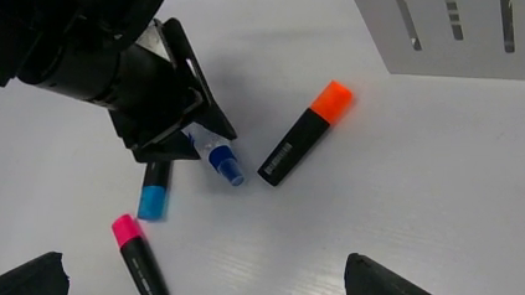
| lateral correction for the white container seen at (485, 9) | right by 6.6 inches |
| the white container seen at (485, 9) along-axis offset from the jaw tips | 8.0 inches |
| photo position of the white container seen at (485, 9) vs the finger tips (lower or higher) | higher |
